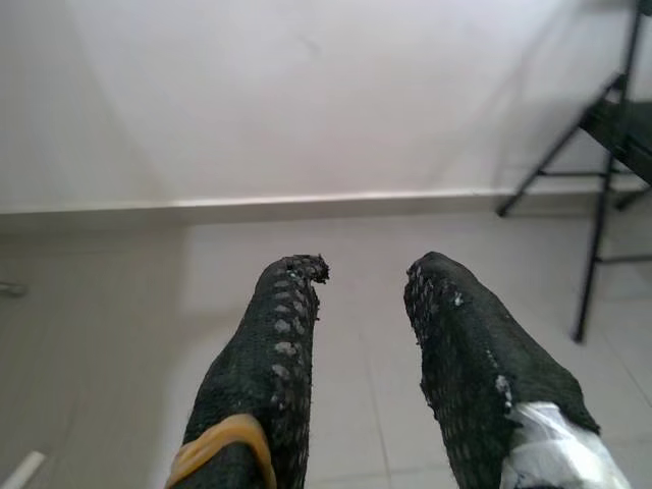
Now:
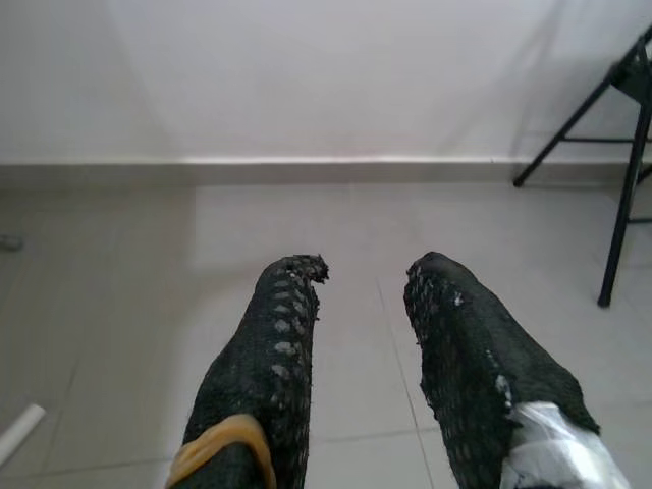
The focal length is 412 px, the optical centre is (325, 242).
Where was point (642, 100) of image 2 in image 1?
[609, 147]
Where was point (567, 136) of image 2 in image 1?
[544, 170]
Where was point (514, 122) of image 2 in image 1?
[494, 158]
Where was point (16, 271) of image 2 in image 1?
[19, 318]
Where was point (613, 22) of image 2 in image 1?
[582, 67]
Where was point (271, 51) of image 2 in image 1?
[252, 104]
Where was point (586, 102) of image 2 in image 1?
[559, 142]
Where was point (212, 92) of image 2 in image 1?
[198, 142]
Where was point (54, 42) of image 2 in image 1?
[49, 105]
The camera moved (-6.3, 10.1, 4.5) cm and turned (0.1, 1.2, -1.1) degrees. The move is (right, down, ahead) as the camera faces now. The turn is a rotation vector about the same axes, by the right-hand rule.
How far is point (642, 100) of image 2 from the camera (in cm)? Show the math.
Match in image 1: (609, 147)
Lens distortion: small
Corrected for the turn = (609, 147) rotated by (-0.1, -1.2, 1.1) degrees = (598, 154)
Shift in y = 154 - 100 = 54 px
Pixels from centre = 154 - 242 = -88 px
Depth = (focal length · move down - pixels from centre · move ahead) / shift = (412 · 10.1 - (-88) · 4.5) / 54 = (4161.2 - (-396)) / 54 = 4557.2 / 54 = 84.4 cm
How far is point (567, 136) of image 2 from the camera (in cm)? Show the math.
Match in image 1: (544, 170)
Lens distortion: small
Corrected for the turn = (544, 170) rotated by (-0.1, -1.2, 1.1) degrees = (534, 176)
Shift in y = 176 - 136 = 40 px
Pixels from centre = 176 - 242 = -66 px
Depth = (focal length · move down - pixels from centre · move ahead) / shift = (412 · 10.1 - (-66) · 4.5) / 40 = (4161.2 - (-297)) / 40 = 4458.2 / 40 = 111.5 cm
